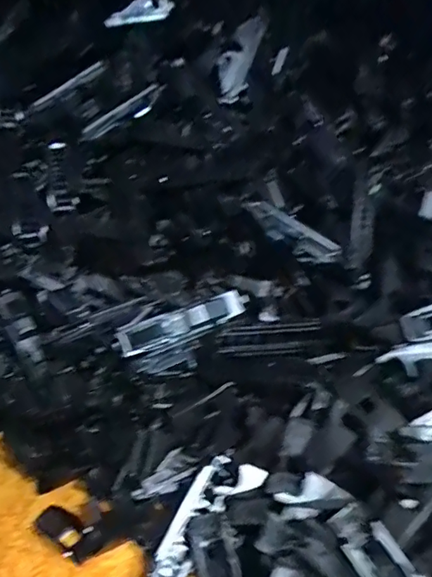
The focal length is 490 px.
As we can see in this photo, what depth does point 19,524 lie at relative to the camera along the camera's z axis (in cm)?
29.9

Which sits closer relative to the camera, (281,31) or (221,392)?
(221,392)

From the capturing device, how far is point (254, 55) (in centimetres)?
36.1

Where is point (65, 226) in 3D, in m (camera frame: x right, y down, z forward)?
(-0.110, -0.045, 0.359)

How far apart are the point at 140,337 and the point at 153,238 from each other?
72 mm

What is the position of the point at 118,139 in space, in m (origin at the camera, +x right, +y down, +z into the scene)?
(-0.072, -0.109, 0.363)

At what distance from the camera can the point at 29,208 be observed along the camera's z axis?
0.363m

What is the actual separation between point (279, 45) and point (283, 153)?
0.083 metres

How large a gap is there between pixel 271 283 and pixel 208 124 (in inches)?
5.19

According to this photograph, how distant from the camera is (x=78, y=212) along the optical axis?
36.4 cm

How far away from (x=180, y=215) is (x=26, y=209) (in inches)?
4.77

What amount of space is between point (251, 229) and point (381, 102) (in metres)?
0.149

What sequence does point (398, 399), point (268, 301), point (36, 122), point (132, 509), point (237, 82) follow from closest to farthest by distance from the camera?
point (398, 399)
point (132, 509)
point (268, 301)
point (237, 82)
point (36, 122)

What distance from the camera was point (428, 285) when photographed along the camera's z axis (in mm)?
286

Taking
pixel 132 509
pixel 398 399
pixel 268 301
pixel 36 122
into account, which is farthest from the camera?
pixel 36 122

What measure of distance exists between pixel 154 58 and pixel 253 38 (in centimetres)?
8.3

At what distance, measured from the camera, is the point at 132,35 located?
39.9 centimetres

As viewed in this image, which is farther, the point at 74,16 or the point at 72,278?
the point at 74,16

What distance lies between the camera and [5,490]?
318mm

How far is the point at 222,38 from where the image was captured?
373 millimetres

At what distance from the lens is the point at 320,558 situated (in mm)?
224

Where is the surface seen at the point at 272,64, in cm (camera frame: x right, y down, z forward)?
(4.2, -16.6, 36.5)

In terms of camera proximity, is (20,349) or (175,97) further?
(175,97)
